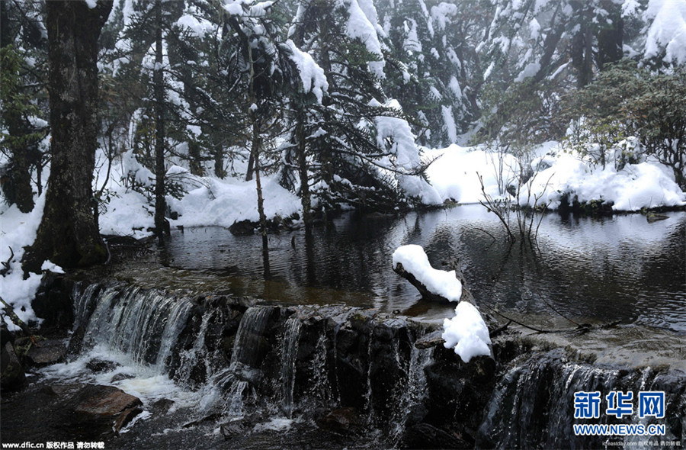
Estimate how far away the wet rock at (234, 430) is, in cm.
541.0
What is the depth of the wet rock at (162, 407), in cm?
612.3
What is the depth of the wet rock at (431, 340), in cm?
486.3
